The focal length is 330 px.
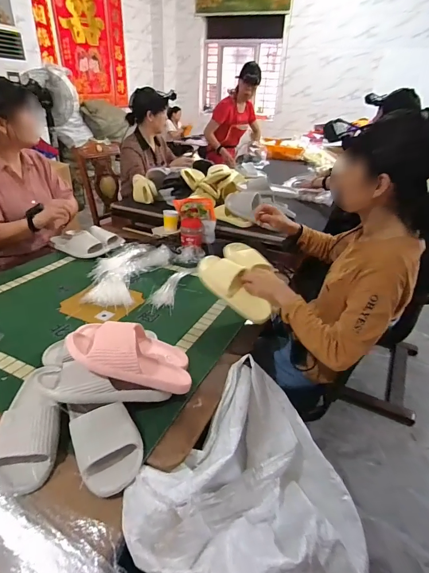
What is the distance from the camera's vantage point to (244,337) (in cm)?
97.7

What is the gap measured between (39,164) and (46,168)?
0.033 m

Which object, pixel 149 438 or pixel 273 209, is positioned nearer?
pixel 149 438

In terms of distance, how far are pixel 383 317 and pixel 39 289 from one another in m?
1.108

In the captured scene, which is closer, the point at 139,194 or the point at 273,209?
the point at 273,209

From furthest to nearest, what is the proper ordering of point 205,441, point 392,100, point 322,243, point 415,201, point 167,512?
point 392,100
point 322,243
point 415,201
point 205,441
point 167,512

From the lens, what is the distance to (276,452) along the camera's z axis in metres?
0.815

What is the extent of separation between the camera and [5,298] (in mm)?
1085

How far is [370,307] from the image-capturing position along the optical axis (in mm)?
789

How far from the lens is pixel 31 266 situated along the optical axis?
1.247m

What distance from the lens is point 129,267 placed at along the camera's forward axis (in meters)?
1.241

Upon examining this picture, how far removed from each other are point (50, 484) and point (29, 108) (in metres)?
1.506

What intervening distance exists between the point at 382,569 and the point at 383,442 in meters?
0.609

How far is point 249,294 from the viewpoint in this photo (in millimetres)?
996

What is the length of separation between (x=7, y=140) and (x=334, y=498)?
1736 millimetres

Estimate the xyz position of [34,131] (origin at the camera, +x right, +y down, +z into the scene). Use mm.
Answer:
(-809, -693, 1492)

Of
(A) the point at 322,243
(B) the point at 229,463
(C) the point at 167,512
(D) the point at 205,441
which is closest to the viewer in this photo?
(C) the point at 167,512

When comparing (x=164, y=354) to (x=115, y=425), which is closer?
(x=115, y=425)

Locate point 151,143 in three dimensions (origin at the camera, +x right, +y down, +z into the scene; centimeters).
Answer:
(-42.7, -96.4, 224.5)

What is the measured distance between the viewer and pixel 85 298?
3.474 feet

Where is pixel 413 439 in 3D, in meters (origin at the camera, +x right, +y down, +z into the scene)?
(0.998, 0.765, 1.653)

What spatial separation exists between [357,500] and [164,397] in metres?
1.160

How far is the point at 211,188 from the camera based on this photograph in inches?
66.33
